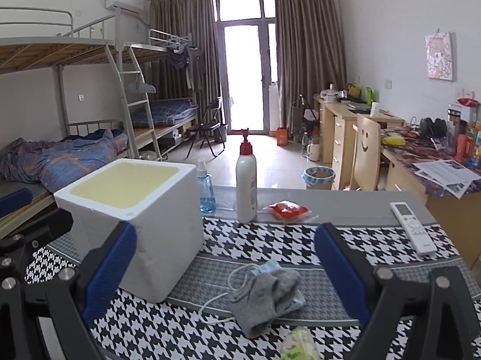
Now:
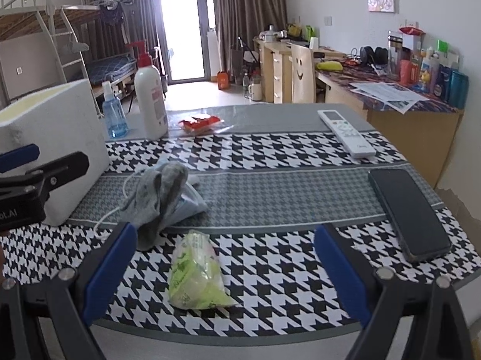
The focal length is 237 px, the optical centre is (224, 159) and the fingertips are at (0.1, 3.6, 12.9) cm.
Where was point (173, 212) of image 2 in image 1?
[283, 311]
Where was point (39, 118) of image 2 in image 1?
[157, 211]
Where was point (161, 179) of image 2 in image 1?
[278, 285]
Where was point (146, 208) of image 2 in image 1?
[261, 307]
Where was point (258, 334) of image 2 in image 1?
out of view
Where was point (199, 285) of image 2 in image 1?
out of view
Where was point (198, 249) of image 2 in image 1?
[307, 343]
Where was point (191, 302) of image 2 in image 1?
out of view
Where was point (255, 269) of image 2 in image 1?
[341, 354]
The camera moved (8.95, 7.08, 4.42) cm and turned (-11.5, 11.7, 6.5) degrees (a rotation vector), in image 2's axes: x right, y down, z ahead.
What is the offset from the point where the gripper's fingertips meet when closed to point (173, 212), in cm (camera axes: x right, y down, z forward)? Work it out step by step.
In image 1: (283, 311)
Lens distortion: too large to triangulate
Depth by eye: about 23.7 cm
Right of the camera: about -5.3 cm
Down from the camera: about 5.6 cm
From the fingertips = (right, down, depth) - fingertips = (-5.3, 5.6, 23.7) - (0.1, 3.6, 12.9) = (-5.4, 2.0, 10.8) cm
If I closed now, would that point be between the fingertips? no
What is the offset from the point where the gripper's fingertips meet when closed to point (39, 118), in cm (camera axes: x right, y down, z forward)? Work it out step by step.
In image 1: (157, 211)
Lens distortion: too large to triangulate
Depth by eye: about 20.6 cm
Right of the camera: about -21.2 cm
Down from the camera: about -4.7 cm
From the fingertips = (right, down, depth) - fingertips = (-21.2, -4.7, 20.6) - (0.1, 3.6, 12.9) = (-21.3, -8.3, 7.7) cm
If I closed now, would that point be between the fingertips? no
